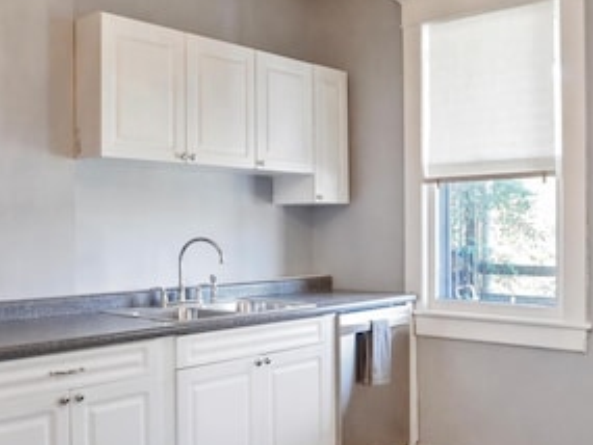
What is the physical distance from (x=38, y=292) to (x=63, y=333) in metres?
0.54

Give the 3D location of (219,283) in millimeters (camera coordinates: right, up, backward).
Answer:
(-426, -341, -3893)

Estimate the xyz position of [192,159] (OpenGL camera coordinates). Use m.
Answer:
(-0.49, 0.30, -3.35)

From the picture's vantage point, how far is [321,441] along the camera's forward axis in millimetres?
3432

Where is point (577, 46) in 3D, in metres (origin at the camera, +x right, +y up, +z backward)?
(1.34, 0.84, -3.44)

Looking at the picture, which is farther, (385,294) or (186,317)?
(385,294)

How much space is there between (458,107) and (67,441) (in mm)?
2612

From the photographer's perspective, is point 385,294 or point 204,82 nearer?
point 204,82

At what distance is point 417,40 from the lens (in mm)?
4013

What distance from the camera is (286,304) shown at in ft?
11.8

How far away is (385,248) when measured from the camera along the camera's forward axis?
4180 millimetres

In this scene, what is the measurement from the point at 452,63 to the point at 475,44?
158mm

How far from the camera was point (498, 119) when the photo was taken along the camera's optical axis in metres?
3.72

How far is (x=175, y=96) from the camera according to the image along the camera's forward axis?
3.30m

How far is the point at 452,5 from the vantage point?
385 cm

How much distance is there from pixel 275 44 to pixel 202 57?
3.17 feet

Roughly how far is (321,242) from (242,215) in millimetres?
652

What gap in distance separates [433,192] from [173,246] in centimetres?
147

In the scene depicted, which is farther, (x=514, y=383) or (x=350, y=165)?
(x=350, y=165)

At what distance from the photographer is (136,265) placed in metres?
3.51

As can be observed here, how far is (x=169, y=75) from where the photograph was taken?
328cm
